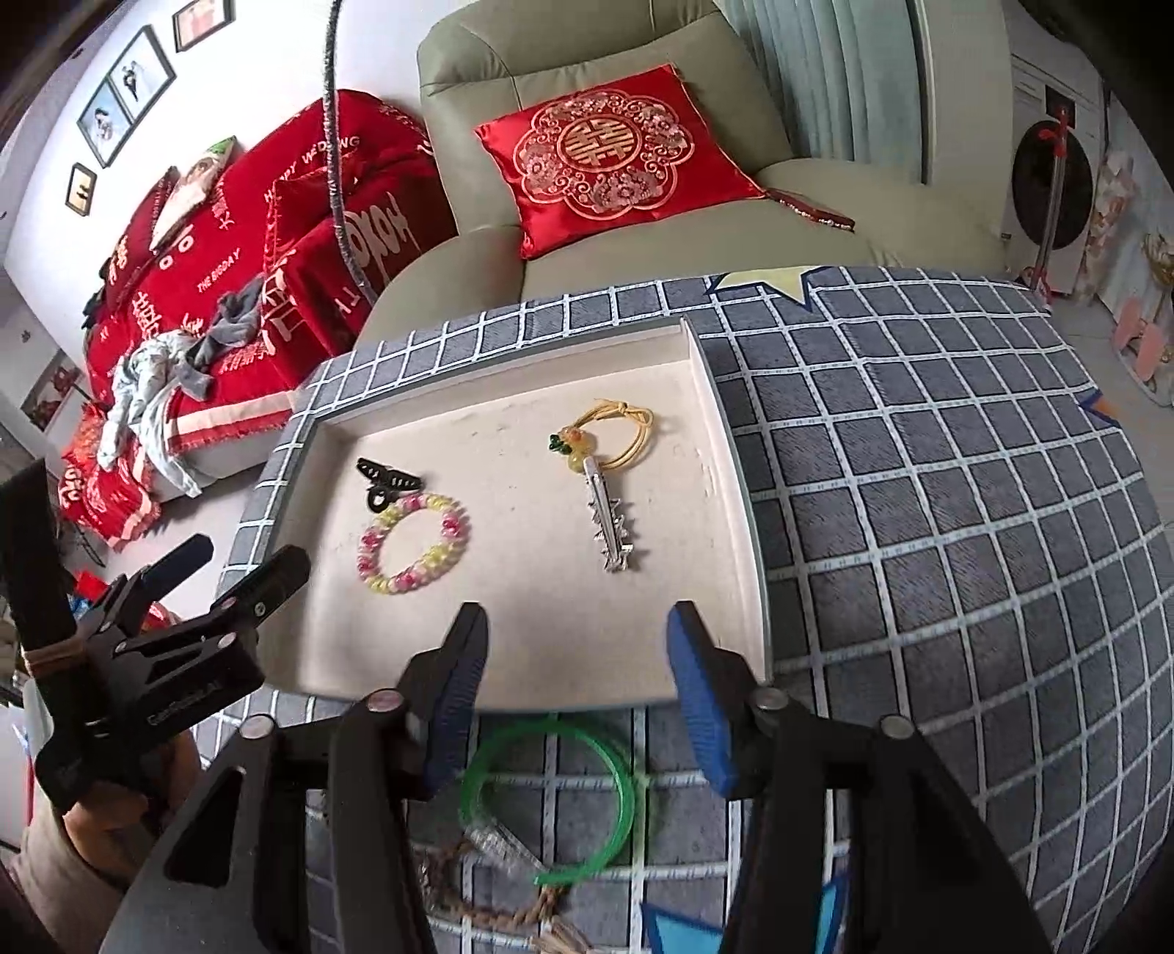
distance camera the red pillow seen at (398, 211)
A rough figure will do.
90 cm
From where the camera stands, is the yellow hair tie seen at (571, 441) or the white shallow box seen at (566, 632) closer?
the white shallow box
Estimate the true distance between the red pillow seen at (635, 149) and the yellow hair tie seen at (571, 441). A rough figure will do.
64 cm
